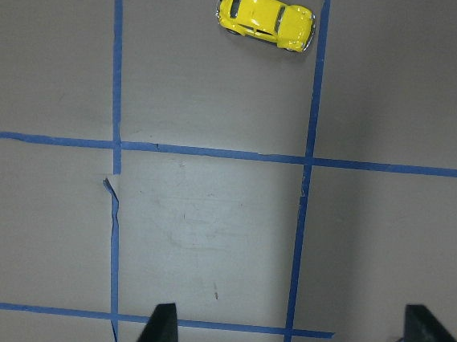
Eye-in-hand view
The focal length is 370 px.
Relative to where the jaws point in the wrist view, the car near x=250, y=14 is 209 millimeters up.
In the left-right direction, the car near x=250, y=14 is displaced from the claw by 24 millimeters to the left.
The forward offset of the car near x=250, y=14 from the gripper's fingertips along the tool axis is 272 millimeters.
